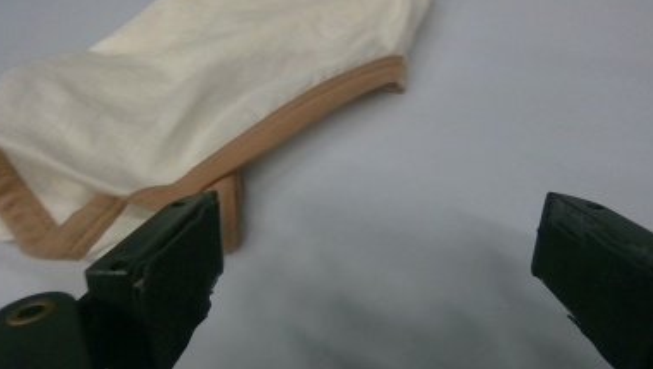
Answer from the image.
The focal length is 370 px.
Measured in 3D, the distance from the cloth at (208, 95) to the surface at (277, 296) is 8.7 centimeters.
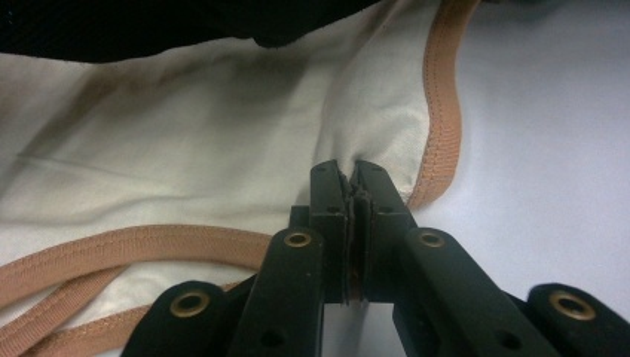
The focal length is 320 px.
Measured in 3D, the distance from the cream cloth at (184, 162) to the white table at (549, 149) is 13.9 centimeters.
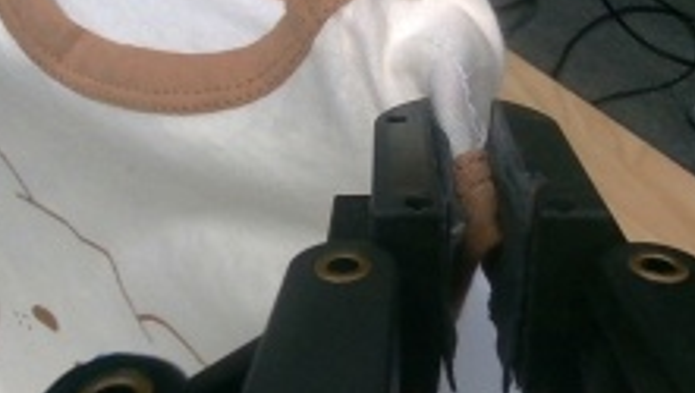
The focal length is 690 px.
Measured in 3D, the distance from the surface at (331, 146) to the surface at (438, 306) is 4.6 centimeters.
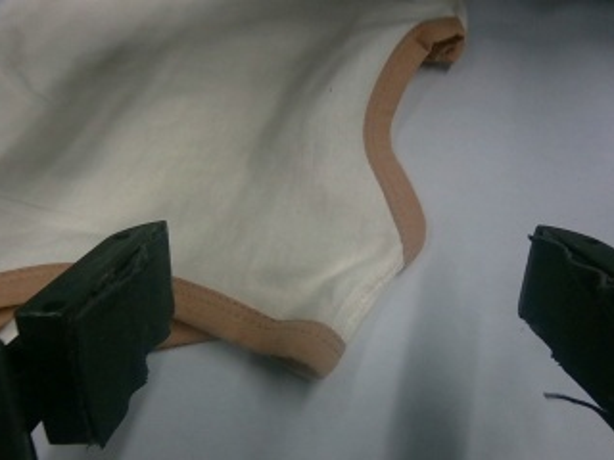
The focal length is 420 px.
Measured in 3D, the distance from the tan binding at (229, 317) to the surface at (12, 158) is 12.0 centimeters.
